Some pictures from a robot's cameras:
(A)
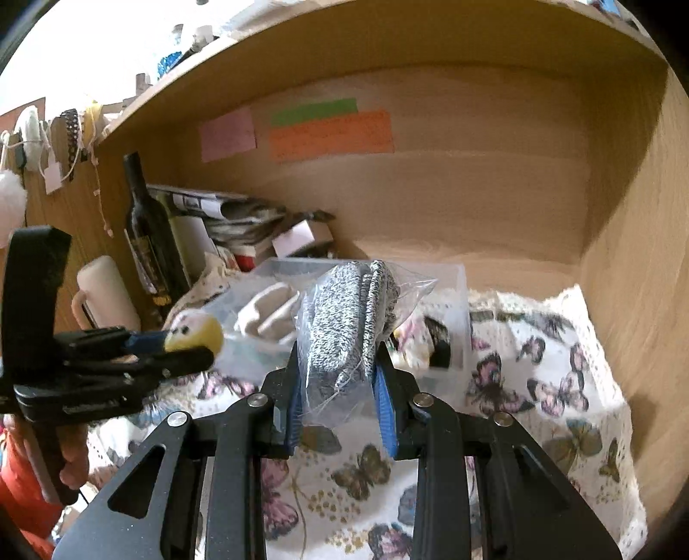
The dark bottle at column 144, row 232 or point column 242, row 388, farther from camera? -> the dark bottle at column 144, row 232
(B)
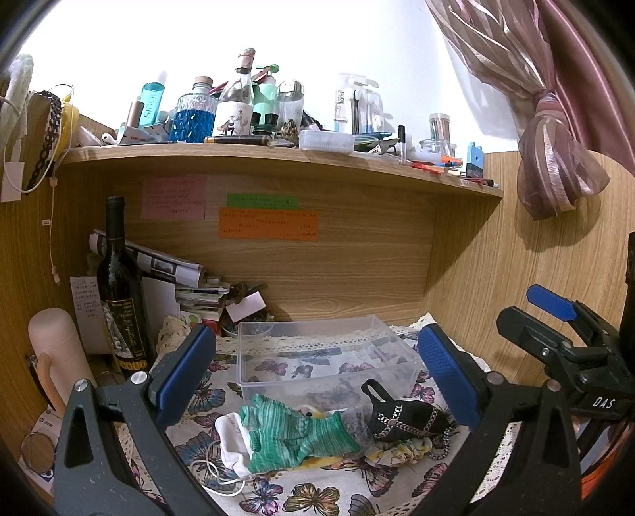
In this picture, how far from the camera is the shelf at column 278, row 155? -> 26.5cm
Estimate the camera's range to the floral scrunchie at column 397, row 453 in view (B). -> 19.3cm
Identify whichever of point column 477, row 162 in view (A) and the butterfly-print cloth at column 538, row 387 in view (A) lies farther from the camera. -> point column 477, row 162 in view (A)
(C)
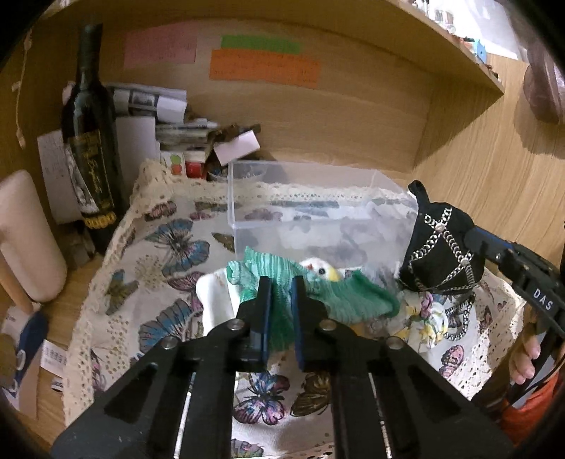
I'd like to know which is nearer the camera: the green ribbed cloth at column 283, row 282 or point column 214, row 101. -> the green ribbed cloth at column 283, row 282
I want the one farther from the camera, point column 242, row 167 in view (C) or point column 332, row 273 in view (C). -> point column 242, row 167 in view (C)
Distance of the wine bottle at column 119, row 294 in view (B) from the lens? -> 23.9cm
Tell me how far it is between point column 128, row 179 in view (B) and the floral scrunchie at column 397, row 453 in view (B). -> 64.7cm
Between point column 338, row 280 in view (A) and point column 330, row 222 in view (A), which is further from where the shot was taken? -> point column 330, row 222 in view (A)
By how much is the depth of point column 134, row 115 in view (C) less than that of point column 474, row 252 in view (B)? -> 25.0cm
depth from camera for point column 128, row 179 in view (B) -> 38.3cm
